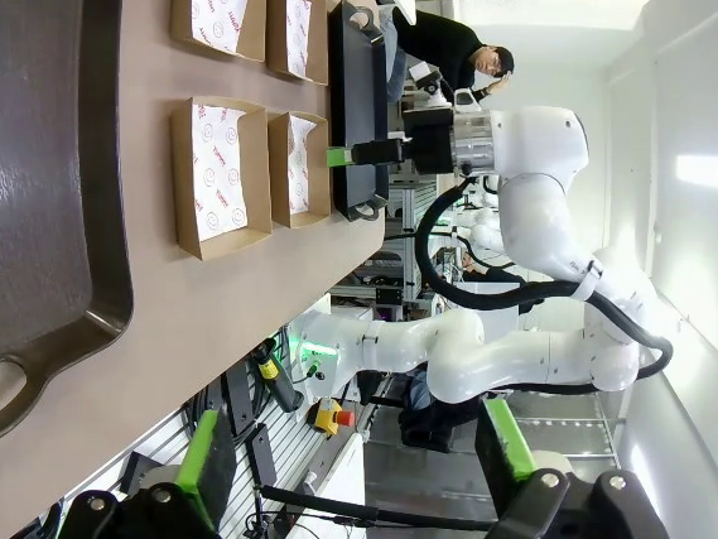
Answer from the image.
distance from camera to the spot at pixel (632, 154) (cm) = 370.1
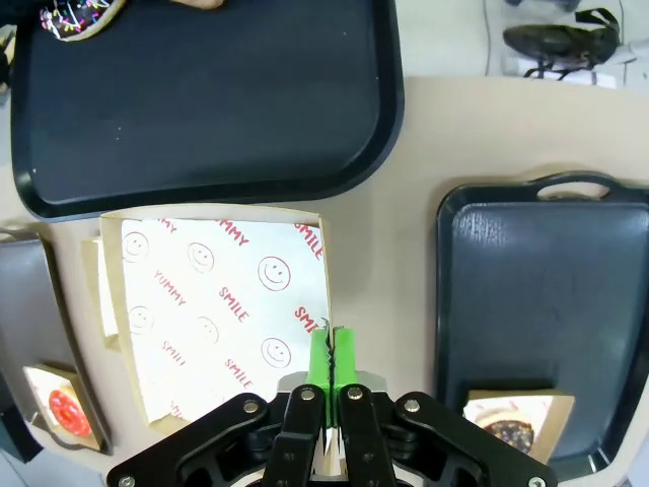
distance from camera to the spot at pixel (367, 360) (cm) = 38.2
